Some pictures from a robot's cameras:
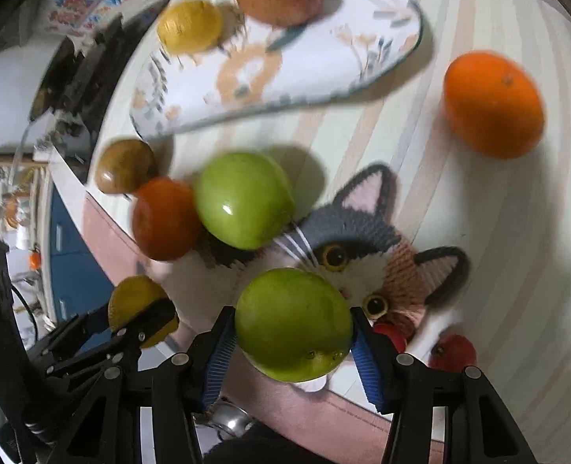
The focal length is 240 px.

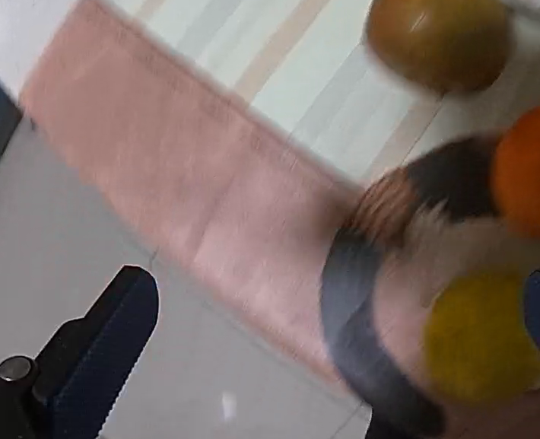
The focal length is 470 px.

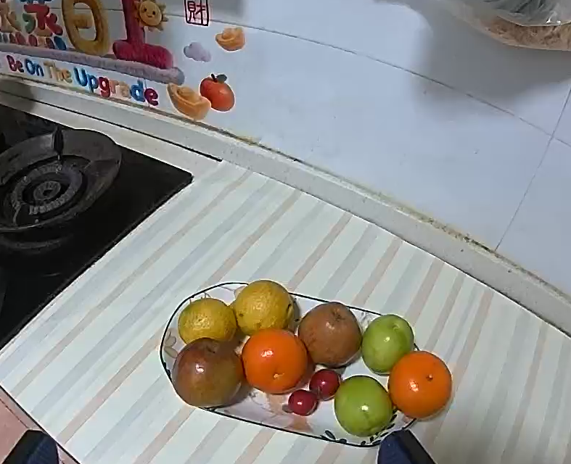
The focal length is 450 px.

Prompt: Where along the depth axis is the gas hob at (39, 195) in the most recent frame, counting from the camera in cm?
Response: 60.7

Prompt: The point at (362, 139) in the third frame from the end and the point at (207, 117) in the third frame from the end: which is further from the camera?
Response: point at (207, 117) in the third frame from the end

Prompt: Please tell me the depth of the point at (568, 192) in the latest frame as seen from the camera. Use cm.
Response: 44.6

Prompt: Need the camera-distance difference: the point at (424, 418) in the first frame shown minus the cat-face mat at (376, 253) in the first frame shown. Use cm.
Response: -9.5

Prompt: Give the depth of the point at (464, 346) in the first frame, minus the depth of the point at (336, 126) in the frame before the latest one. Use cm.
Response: -13.2

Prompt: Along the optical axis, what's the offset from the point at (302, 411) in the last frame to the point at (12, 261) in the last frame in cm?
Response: 12.4

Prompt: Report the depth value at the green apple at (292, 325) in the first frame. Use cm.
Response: 8.9

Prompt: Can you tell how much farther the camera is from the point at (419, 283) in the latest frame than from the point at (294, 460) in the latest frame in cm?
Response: 17.7

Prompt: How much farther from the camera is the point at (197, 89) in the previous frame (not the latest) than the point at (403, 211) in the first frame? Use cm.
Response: 11.8

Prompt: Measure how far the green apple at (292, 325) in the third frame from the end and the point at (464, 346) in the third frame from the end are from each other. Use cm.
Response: 9.9

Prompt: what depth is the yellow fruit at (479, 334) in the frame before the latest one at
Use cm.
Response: 16.6

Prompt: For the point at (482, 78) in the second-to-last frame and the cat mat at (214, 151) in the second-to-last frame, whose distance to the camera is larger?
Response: cat mat at (214, 151) in the second-to-last frame

